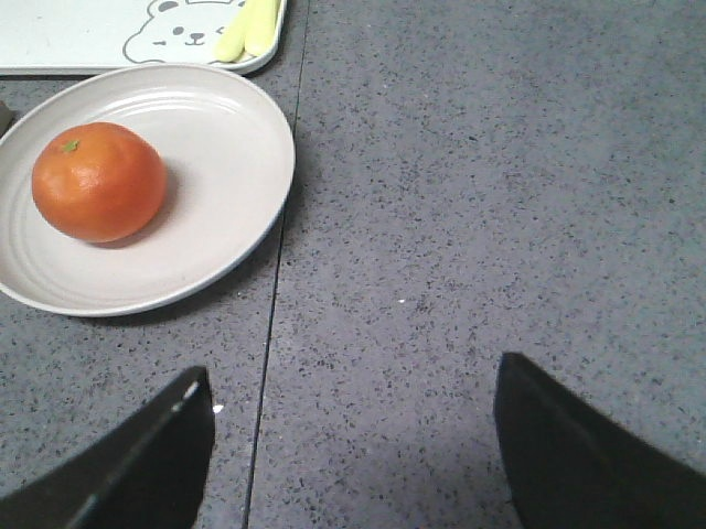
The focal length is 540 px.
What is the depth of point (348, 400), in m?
0.268
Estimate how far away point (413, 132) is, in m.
0.370
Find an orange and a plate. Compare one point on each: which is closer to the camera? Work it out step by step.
Orange: pixel (99, 176), depth ≈ 29.8 cm
Plate: pixel (218, 132), depth ≈ 38.0 cm
Depths: 29.8 < 38.0
Closer: orange
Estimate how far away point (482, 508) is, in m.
0.236
